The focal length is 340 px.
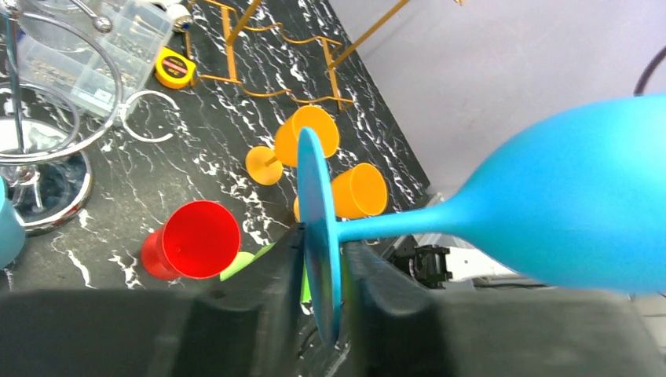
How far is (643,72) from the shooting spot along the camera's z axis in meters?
0.57

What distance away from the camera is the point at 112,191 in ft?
1.53

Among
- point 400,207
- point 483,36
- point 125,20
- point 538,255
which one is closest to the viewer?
point 538,255

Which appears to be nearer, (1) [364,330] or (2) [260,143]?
(1) [364,330]

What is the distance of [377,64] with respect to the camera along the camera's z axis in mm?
872

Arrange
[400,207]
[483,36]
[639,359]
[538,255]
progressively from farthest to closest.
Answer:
[400,207]
[483,36]
[538,255]
[639,359]

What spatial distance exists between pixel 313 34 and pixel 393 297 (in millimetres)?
830

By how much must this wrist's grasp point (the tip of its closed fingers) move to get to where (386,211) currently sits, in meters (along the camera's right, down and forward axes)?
(0.142, 0.029, 0.655)

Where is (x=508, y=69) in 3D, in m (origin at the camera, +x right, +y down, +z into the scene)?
(0.373, -0.251, 0.691)

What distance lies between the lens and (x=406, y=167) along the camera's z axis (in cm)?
89.6

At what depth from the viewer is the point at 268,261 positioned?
0.10m

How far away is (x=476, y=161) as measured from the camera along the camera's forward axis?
833mm

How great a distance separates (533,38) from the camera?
0.64 meters

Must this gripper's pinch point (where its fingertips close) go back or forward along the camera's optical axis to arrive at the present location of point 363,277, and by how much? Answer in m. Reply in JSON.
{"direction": "back", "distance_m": 0.061}

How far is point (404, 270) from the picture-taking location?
72.3 centimetres

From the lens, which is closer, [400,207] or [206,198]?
[206,198]

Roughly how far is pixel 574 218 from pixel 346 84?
774mm

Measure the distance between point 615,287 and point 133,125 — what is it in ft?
1.85

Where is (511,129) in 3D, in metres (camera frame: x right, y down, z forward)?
(0.409, -0.137, 0.745)

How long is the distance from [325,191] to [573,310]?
7.6cm

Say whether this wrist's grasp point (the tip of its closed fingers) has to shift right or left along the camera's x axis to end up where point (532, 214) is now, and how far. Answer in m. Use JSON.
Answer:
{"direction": "right", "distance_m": 0.070}

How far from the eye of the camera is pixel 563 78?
64.1 centimetres

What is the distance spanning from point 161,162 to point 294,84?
0.33 meters

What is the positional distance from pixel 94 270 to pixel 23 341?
493 millimetres

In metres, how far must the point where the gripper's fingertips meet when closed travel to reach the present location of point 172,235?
0.33

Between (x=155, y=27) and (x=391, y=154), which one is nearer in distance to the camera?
(x=155, y=27)

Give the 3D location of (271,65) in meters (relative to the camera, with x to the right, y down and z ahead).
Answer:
(-0.114, -0.260, 0.697)
